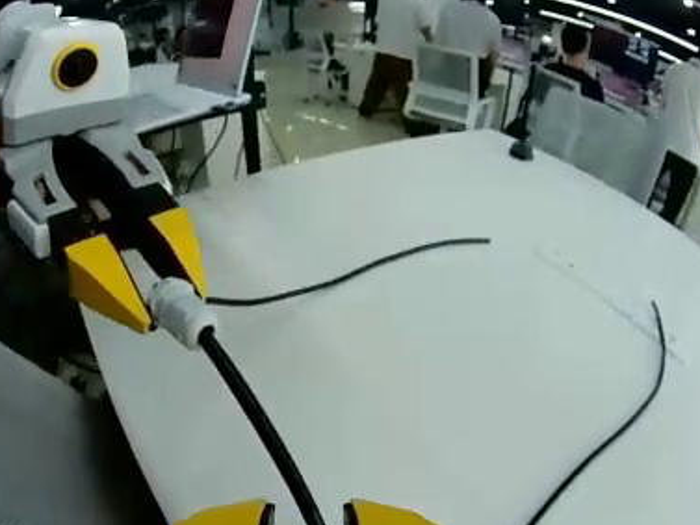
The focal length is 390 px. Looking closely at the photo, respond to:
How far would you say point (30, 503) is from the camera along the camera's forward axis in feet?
0.503

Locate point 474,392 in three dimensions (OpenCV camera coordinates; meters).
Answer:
(0.119, 0.117, 0.340)

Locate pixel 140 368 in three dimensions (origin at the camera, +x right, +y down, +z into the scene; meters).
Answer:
(-0.196, 0.097, 0.321)

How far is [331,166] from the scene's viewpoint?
2.511ft

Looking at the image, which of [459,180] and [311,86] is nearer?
[459,180]

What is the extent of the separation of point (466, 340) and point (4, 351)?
0.447 m

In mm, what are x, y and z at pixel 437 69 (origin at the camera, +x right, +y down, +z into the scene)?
(611, -1289, 2355)

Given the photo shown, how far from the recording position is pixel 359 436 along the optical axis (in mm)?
293

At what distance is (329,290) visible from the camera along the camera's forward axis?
1.454 ft

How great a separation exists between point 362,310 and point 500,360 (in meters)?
0.156

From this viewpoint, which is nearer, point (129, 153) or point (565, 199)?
point (129, 153)

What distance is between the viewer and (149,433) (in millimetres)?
267

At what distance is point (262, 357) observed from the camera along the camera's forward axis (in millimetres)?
352

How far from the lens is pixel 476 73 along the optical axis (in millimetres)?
2213

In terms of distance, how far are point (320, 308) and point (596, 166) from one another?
106.7 centimetres

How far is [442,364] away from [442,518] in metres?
0.156

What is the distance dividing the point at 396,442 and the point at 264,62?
18.418 feet

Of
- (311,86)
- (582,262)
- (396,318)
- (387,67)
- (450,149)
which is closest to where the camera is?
(396,318)

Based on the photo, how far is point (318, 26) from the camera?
481.7 centimetres

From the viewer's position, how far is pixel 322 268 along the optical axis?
1.561 feet

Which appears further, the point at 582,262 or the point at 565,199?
the point at 565,199

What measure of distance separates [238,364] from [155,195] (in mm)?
205

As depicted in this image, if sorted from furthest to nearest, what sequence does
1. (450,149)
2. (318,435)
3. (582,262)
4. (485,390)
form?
(450,149), (582,262), (485,390), (318,435)
